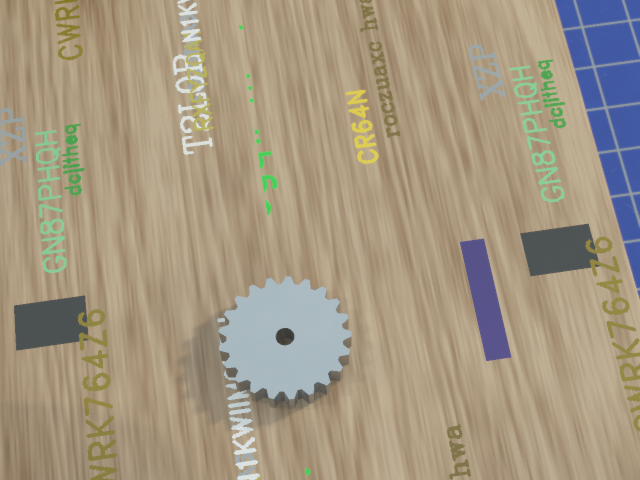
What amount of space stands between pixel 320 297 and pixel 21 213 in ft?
0.44

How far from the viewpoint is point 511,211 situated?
1.876 ft

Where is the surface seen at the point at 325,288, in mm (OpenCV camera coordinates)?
(2, 20, 546)

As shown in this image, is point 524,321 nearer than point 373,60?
Yes

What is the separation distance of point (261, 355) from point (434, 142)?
0.13 m

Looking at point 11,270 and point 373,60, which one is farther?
point 373,60

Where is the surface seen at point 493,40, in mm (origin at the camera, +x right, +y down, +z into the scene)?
(78, -90, 612)

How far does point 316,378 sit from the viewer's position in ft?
1.73

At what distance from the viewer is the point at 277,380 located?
1.733ft

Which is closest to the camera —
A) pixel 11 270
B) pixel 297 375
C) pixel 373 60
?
pixel 297 375

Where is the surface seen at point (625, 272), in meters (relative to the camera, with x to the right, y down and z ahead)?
(0.126, 0.013, 0.558)

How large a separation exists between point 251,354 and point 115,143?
0.12 meters

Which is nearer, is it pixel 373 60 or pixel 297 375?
pixel 297 375

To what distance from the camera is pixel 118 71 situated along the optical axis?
60.8cm

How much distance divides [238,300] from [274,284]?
1.6cm

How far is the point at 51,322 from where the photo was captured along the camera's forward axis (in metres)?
0.55

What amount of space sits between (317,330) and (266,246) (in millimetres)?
49

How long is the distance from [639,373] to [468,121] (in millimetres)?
133

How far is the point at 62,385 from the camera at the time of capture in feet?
1.77

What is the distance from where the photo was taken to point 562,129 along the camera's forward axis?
1.935 feet

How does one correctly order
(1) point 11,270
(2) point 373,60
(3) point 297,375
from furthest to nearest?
(2) point 373,60 > (1) point 11,270 > (3) point 297,375

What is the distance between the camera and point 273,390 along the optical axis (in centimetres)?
52.6

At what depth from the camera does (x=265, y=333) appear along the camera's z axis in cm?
53.7
